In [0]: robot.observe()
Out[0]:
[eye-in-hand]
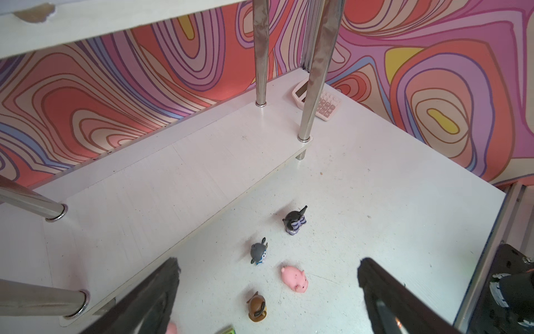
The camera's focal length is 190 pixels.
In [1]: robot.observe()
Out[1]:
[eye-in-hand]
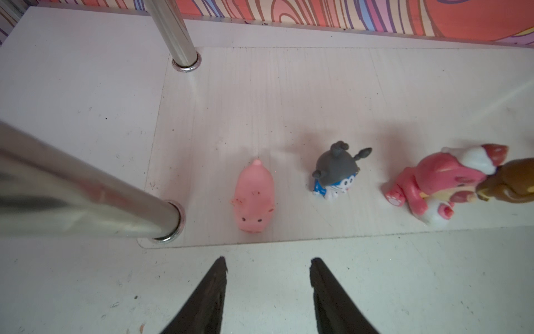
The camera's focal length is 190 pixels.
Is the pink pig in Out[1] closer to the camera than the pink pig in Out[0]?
yep
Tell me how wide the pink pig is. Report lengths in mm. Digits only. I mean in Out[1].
30
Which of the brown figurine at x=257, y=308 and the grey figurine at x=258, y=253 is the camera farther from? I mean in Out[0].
grey figurine
